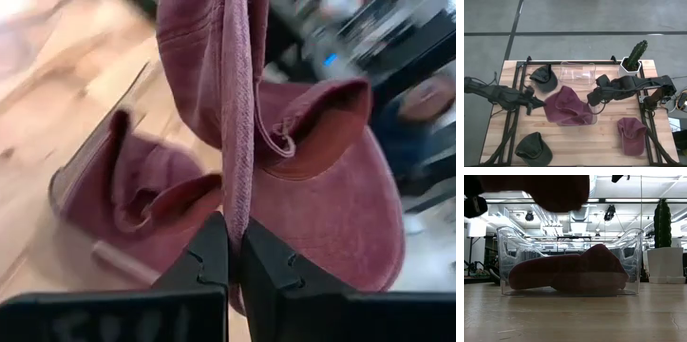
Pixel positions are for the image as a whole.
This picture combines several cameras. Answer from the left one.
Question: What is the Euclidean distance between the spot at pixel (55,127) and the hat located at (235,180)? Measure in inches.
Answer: About 11.4in

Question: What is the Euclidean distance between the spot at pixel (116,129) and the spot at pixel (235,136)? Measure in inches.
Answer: About 9.6in

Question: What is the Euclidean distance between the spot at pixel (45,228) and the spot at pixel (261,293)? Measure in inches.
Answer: About 9.8in

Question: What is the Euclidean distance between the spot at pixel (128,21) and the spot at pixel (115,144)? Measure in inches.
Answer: About 11.7in

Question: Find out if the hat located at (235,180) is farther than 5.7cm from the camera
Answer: Yes

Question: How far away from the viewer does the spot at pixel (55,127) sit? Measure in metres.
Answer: About 0.313m

